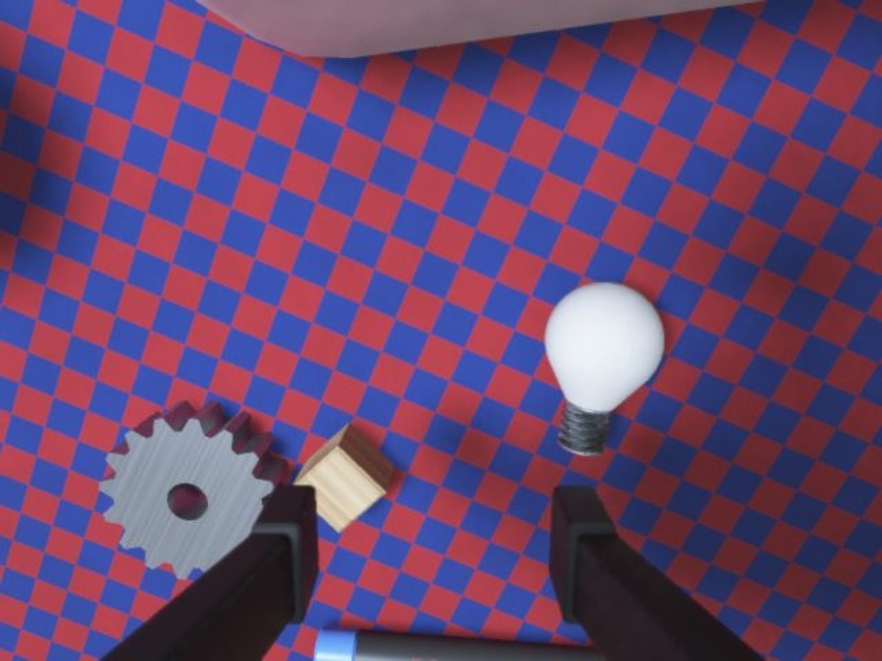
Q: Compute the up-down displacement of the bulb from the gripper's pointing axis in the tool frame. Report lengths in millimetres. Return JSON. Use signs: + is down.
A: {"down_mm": -22}
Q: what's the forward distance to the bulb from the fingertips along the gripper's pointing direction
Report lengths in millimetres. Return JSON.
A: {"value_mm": 46}
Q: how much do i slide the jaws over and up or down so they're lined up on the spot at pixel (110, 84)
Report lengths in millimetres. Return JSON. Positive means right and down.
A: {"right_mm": -92, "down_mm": -93}
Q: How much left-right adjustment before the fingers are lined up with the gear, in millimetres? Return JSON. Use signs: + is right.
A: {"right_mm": -80}
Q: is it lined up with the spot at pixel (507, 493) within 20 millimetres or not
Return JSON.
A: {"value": false}
